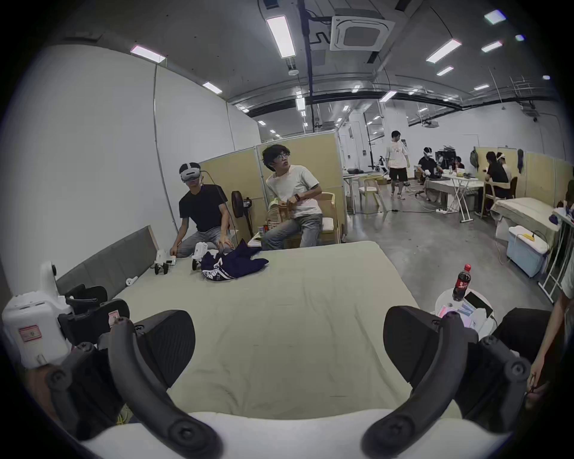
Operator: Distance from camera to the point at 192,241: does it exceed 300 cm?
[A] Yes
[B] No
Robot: [B] No
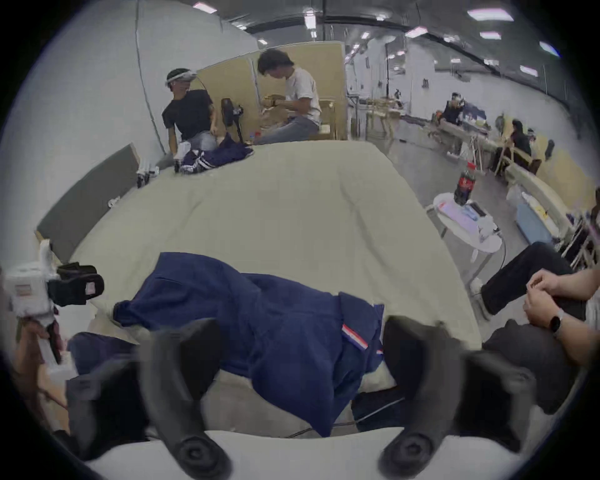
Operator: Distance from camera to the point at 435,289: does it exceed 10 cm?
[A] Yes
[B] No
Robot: [A] Yes
